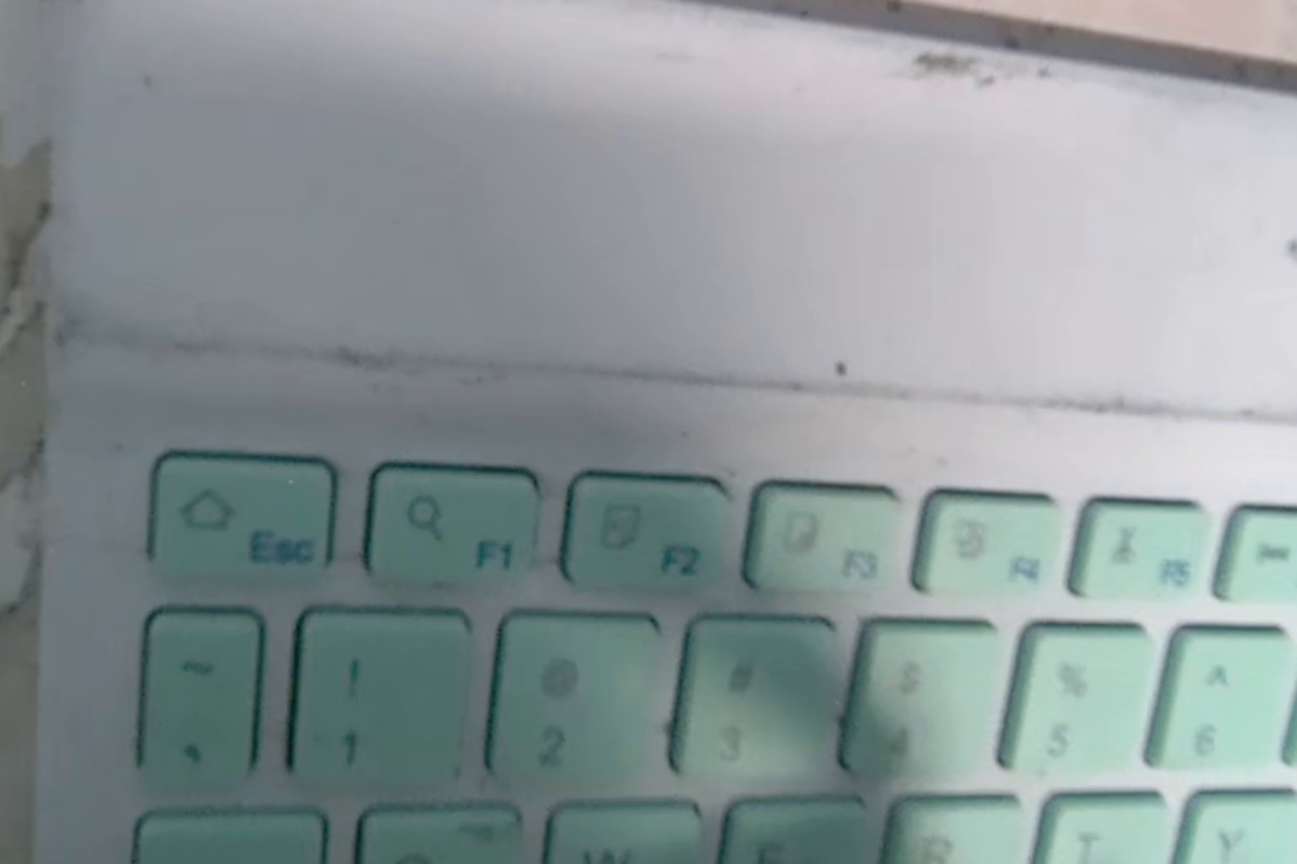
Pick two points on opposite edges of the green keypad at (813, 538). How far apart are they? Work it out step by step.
Real span ~ 1.4 cm
Opposite edges: (748, 536), (900, 541)
Span in pixels = sqrt((900 - 748)**2 + (541 - 536)**2) = 152 px
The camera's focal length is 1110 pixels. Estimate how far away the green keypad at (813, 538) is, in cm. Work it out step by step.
Distance from the camera = focal length * real span / span in pixels = 1110 * 1.4 / 152 = 10.2 cm
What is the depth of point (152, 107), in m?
0.083
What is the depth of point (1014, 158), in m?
0.099
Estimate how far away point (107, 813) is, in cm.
9.1
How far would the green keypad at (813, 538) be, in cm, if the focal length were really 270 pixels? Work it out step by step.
Distance from the camera = focal length * real span / span in pixels = 270 * 1.4 / 152 = 2.5 cm
